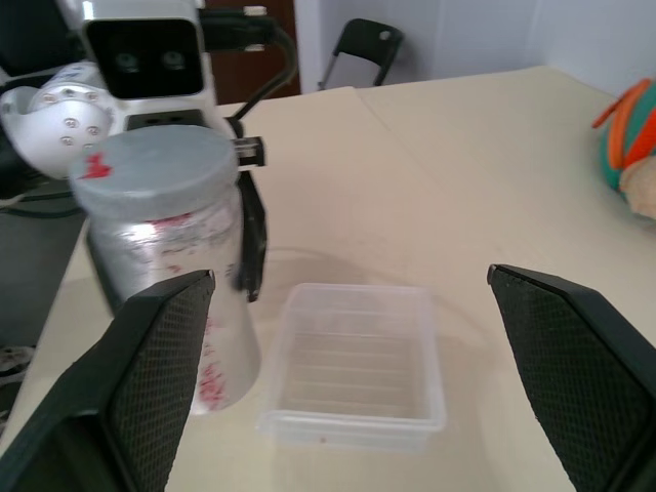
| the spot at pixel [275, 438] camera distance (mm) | 253 |
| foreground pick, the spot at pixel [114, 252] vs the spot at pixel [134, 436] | spot at pixel [134, 436] |
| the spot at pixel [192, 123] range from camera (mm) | 184 |
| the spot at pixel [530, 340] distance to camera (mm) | 84 |
